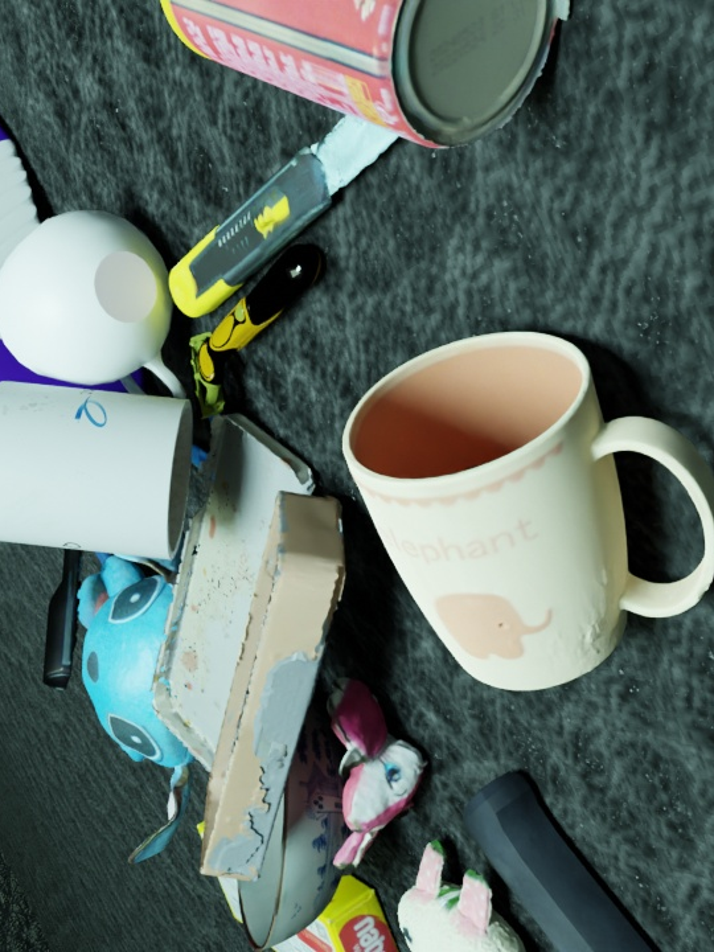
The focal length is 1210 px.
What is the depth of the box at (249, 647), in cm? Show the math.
Edge pixels: (299, 458), (202, 874)
Actual span across the view ≈ 22.5 cm
Apparent span = √((299 - 202)² + (874 - 458)²) = 427 px
Distance = focal length · actual span / apparent span = 1210 · 22.5 / 427 = 63.8 cm
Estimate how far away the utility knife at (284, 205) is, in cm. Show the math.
Edge pixels: (176, 307), (380, 126)
Actual span across the view ≈ 11.5 cm
Apparent span = √((380 - 176)² + (307 - 126)²) = 273 px
Distance = focal length · actual span / apparent span = 1210 · 11.5 / 273 = 51.0 cm
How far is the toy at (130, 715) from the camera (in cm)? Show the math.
Edge pixels: (116, 556), (149, 858)
Actual span across the view ≈ 21.0 cm
Apparent span = √((149 - 116)² + (858 - 556)²) = 304 px
Distance = focal length · actual span / apparent span = 1210 · 21.0 / 304 = 83.6 cm
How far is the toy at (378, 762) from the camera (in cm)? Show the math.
Edge pixels: (352, 679), (354, 866)
Actual span across the view ≈ 9.9 cm
Apparent span = √((354 - 352)² + (866 - 679)²) = 187 px
Distance = focal length · actual span / apparent span = 1210 · 9.9 / 187 = 64.1 cm
